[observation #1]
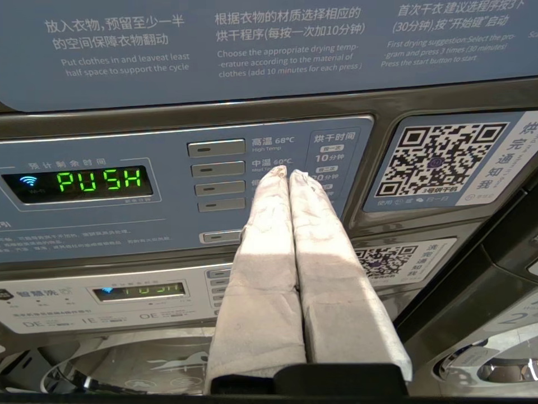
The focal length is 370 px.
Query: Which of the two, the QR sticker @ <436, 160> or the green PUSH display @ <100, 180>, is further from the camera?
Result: QR sticker
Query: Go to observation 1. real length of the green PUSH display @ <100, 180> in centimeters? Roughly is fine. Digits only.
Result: 7
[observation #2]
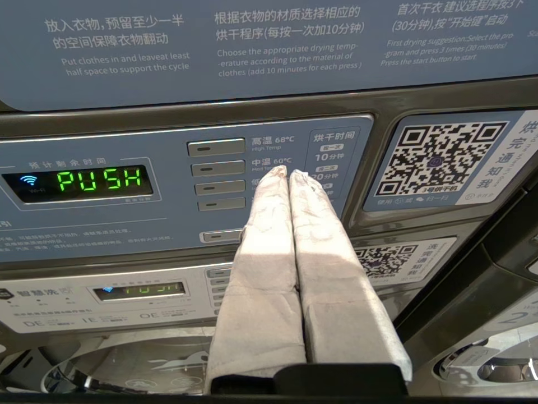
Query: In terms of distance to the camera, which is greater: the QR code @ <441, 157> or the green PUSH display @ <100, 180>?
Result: QR code
